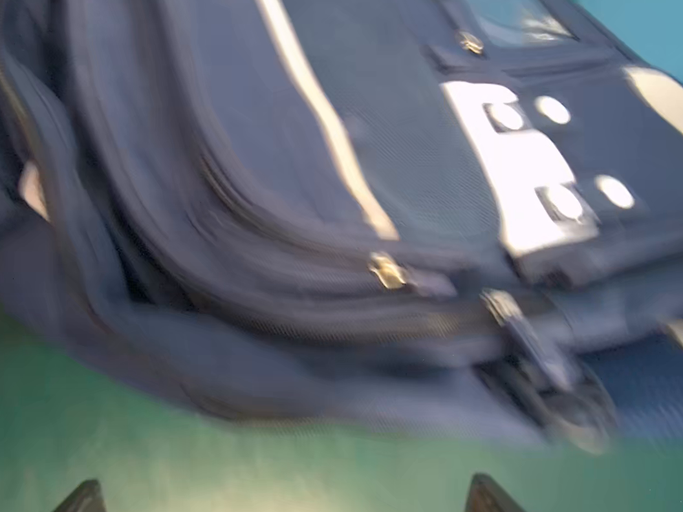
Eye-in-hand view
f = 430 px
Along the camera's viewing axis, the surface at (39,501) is 189 millimetres out.
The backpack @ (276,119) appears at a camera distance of 157 millimetres.
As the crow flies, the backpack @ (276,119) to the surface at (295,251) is 48 millimetres.
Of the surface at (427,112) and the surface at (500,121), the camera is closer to the surface at (427,112).
